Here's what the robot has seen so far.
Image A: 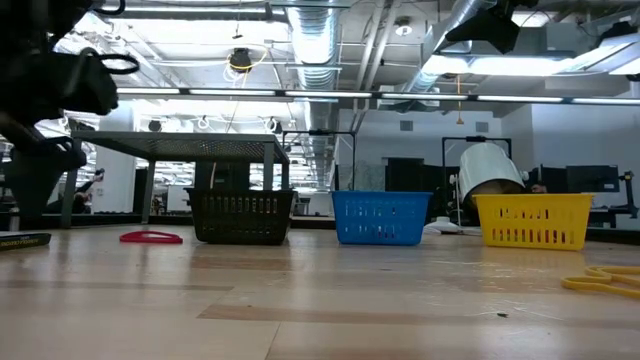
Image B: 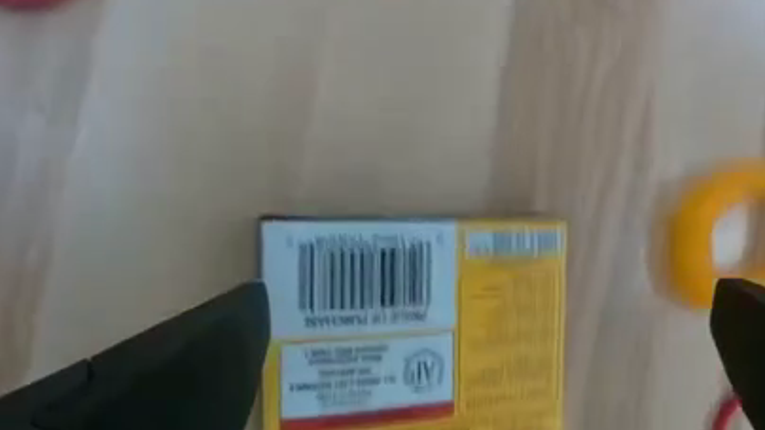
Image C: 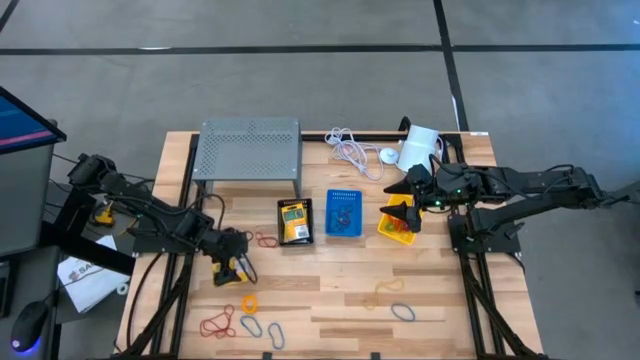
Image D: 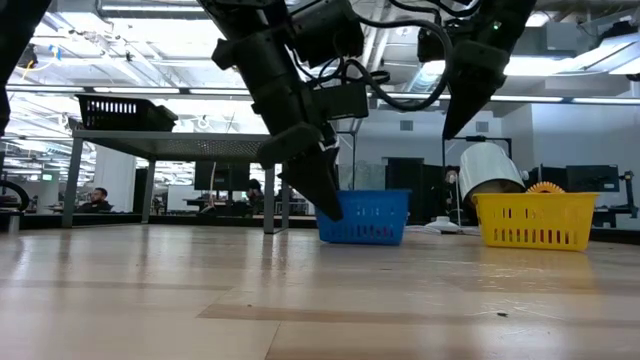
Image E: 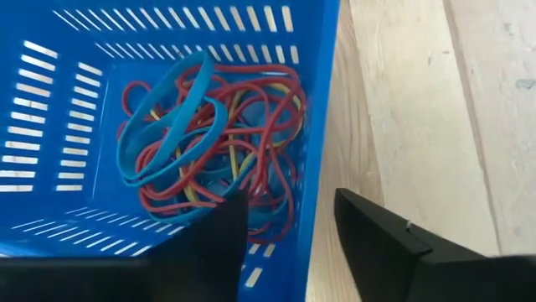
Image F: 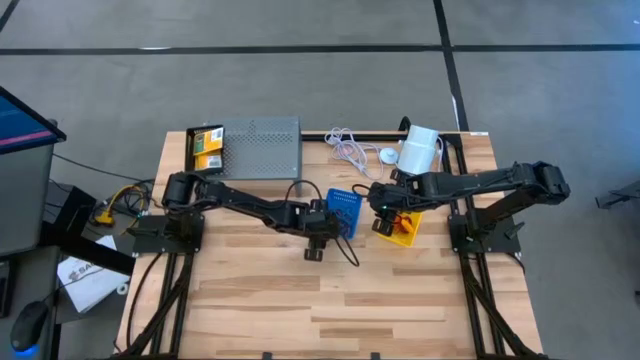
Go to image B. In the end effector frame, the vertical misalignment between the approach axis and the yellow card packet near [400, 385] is 3 cm down.
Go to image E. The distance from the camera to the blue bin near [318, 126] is 8 cm.
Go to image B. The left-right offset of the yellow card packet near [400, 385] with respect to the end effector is 2 cm to the left.
